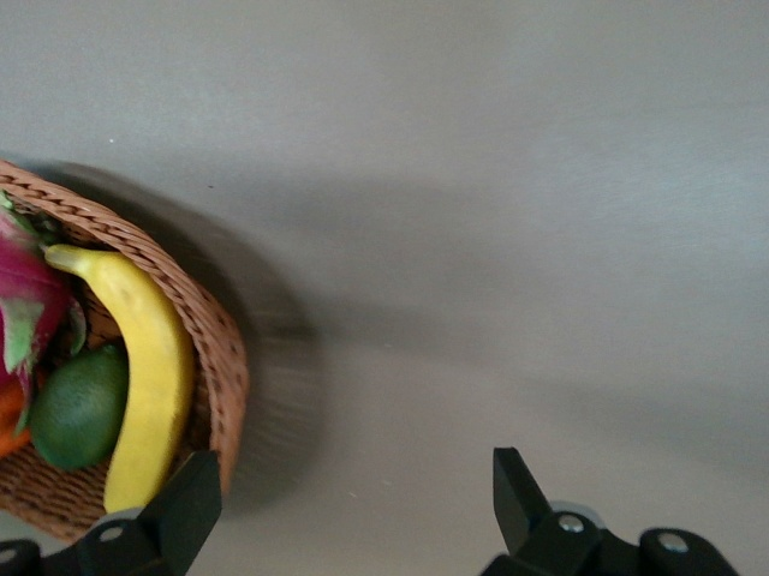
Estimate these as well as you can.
**Along the horizontal axis, is the end effector left of the banana seen at (161, 360)?**
no

**Looking from the basket seen at (57, 501) in the image, is the banana seen at (161, 360) up or down?**
up

**left or right: which way must the basket seen at (57, 501) be moved to line up with the gripper?**
right

